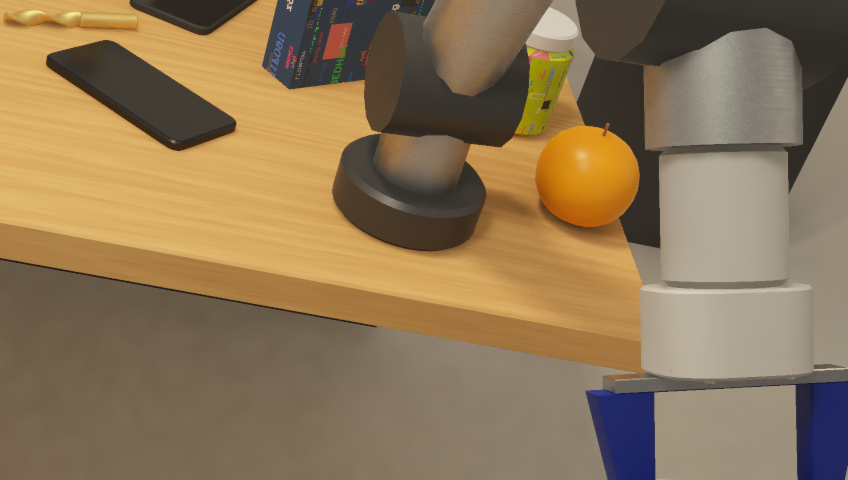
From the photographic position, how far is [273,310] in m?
1.935

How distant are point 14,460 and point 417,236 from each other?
849mm

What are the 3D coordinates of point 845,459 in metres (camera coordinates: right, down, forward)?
(0.175, 0.091, 0.543)

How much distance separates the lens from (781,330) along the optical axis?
514 mm

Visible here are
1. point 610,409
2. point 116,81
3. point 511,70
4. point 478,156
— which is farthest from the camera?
point 478,156

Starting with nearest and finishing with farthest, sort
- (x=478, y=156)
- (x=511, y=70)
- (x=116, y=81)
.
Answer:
(x=511, y=70), (x=116, y=81), (x=478, y=156)

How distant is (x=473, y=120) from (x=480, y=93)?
2.0 centimetres

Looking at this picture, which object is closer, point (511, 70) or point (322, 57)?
point (511, 70)

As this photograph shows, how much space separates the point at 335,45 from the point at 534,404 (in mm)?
976

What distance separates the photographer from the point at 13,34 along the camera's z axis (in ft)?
3.306

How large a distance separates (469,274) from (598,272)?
0.109 metres

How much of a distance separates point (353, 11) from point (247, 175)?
0.197 m

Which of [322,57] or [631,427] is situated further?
[322,57]

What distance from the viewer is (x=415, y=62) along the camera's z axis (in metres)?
0.847

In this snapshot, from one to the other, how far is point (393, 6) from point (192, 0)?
181 mm

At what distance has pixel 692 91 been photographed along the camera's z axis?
0.511 meters

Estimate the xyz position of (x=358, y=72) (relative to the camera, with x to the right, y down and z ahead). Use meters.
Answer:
(-0.055, -0.141, 1.102)

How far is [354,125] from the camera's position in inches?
40.98

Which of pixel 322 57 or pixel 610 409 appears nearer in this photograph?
pixel 610 409

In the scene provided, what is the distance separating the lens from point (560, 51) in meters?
1.065

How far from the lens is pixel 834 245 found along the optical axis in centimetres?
263.7

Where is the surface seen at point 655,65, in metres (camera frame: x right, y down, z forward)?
(0.092, -0.069, 0.522)

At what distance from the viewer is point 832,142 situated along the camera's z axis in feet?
10.124
